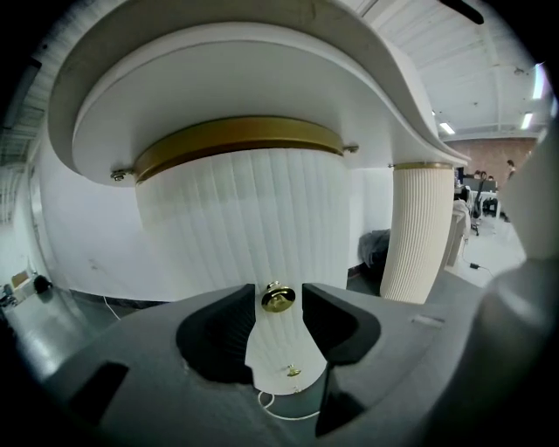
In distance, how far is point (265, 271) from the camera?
0.396 ft

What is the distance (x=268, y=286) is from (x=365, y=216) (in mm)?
882

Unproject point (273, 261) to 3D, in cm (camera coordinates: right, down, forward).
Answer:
(-0.6, 3.8, 12.2)

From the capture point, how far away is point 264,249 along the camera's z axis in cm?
11.9

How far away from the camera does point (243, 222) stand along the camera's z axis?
0.368 feet

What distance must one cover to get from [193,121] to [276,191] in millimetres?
101

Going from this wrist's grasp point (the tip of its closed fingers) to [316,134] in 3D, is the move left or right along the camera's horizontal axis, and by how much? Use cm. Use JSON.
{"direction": "right", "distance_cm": 3.0}

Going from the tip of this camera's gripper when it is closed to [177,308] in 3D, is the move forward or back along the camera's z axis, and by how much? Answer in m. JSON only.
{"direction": "back", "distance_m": 0.050}

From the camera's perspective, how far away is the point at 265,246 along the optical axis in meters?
0.119

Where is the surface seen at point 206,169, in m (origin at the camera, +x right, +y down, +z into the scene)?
(-0.064, -0.045, 0.102)

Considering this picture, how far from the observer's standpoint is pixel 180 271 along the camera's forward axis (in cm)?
11.1

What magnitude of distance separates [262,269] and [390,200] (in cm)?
110.6

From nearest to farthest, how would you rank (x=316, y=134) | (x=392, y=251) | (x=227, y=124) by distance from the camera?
(x=227, y=124), (x=316, y=134), (x=392, y=251)

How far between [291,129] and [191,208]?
0.386 feet

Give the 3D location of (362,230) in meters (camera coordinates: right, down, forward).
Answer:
(0.556, 0.061, 0.801)

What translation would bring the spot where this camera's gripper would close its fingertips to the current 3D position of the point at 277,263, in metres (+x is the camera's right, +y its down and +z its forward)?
(-0.011, -0.014, 0.013)

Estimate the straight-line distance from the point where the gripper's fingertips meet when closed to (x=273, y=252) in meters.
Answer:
0.030

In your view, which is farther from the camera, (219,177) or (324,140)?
(324,140)

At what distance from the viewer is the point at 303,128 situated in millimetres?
115

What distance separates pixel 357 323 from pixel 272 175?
0.394 feet

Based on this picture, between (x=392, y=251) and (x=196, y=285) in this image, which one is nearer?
(x=196, y=285)

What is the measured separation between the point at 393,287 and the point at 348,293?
0.749 meters

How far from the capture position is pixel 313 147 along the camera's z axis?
0.122 metres

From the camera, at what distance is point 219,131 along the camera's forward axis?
97mm

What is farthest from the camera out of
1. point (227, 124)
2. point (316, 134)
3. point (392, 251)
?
point (392, 251)

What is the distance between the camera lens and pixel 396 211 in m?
0.486
